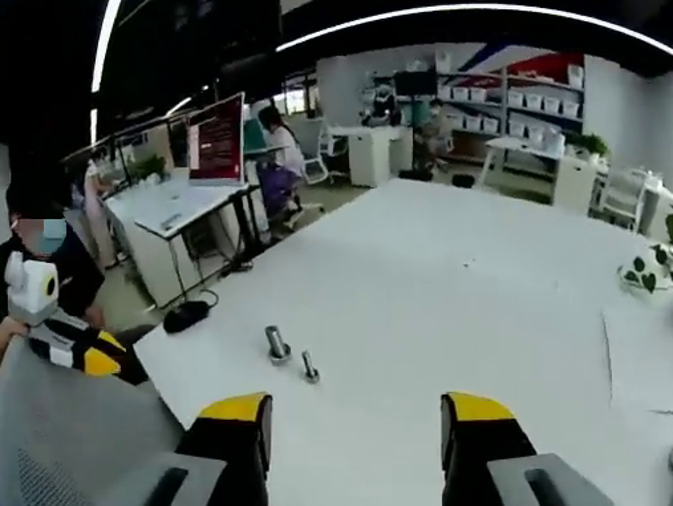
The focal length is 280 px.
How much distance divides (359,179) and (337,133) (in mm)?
750

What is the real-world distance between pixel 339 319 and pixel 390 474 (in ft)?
0.938

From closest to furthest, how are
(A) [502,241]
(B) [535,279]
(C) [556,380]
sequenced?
(C) [556,380] < (B) [535,279] < (A) [502,241]

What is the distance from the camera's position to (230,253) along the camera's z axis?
2467 millimetres

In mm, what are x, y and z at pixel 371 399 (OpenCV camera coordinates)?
(46, 194, 336)

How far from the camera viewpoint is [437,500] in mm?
198

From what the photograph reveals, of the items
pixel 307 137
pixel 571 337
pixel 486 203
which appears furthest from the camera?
pixel 307 137

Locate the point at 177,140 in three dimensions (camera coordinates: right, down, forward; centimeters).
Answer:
(-286.7, -209.1, 419.5)

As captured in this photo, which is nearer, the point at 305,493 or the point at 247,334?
the point at 305,493

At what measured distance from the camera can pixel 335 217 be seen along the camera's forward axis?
908 millimetres

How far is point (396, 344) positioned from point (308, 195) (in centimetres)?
342.0

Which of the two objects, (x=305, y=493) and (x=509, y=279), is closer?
(x=305, y=493)

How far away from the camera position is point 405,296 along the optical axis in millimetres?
517

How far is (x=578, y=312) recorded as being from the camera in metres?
0.388

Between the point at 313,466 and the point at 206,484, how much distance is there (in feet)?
0.939

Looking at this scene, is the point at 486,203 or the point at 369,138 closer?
the point at 486,203

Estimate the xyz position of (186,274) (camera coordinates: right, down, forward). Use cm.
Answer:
(-122.4, 15.5, 205.4)

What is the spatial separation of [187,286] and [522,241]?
2.259m

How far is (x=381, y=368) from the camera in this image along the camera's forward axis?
381 mm

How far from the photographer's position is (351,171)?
3.815m

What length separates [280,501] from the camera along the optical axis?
21.8 cm

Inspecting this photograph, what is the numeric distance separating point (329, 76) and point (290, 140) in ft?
13.082

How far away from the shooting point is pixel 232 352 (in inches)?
17.33
